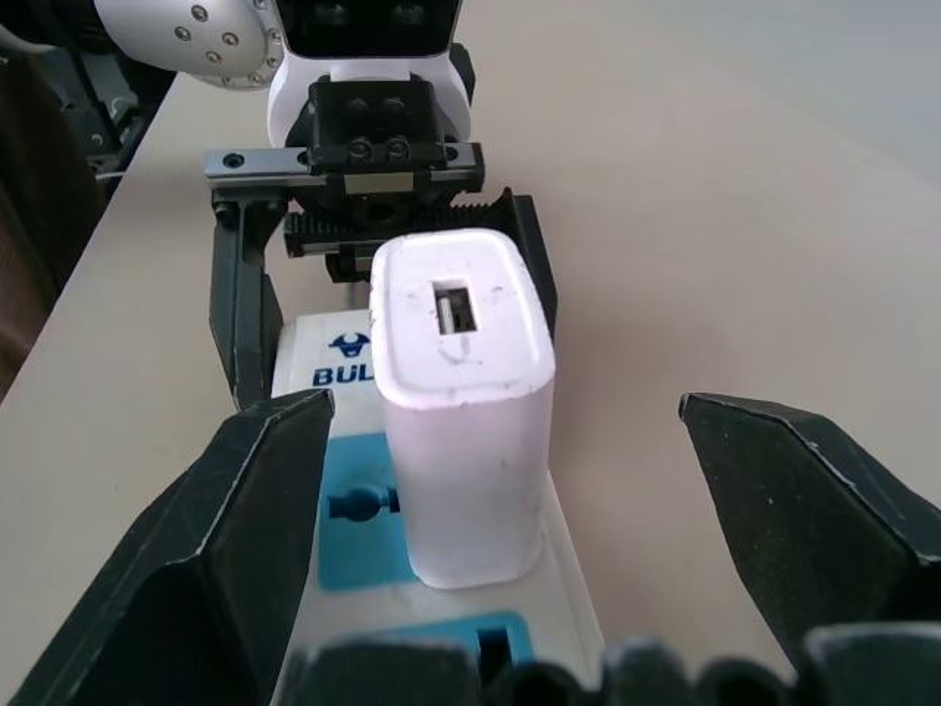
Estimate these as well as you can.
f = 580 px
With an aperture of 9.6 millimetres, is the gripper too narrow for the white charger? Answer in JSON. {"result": true}
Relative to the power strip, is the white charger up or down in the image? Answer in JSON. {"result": "up"}
